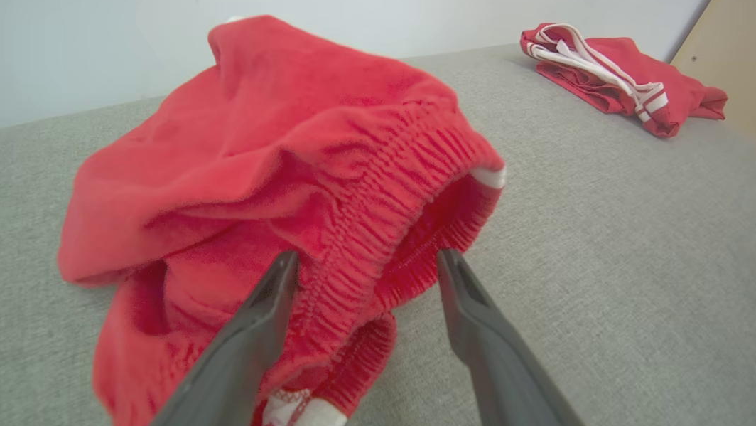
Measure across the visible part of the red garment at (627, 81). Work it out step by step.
Physical size ≈ 17.6 cm
Endpoints: (535, 30), (688, 115)
Size in the image = √((688 − 535)² + (115 − 30)²) = 175 px
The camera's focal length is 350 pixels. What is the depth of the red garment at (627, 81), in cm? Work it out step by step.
Depth = focal length × physical size / size in the image = 350 × 17.6 / 175 = 35.2 cm
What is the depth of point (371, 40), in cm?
52.6
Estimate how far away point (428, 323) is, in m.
0.16
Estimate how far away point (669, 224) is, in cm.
23.2
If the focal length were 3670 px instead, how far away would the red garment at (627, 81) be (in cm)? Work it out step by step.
Depth = focal length × physical size / size in the image = 3670 × 17.6 / 175 = 369.1 cm
